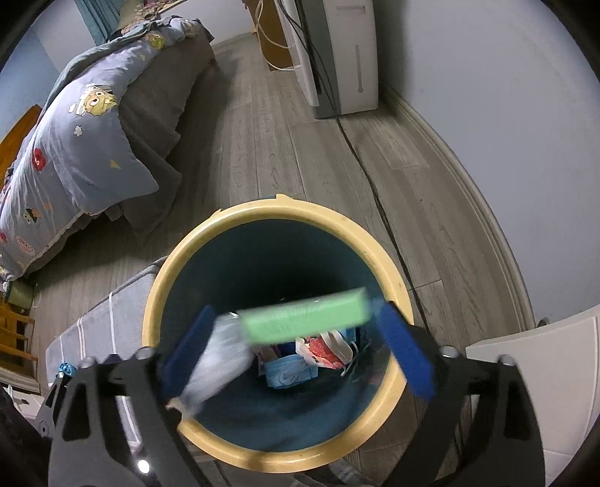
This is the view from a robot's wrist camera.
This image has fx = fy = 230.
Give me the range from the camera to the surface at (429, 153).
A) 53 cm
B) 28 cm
A)
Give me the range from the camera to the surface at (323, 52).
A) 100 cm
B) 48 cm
B)
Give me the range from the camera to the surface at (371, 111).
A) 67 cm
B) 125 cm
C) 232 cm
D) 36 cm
A)
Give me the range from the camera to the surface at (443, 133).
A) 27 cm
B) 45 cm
B)
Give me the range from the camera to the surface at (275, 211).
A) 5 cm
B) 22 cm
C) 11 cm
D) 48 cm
B)
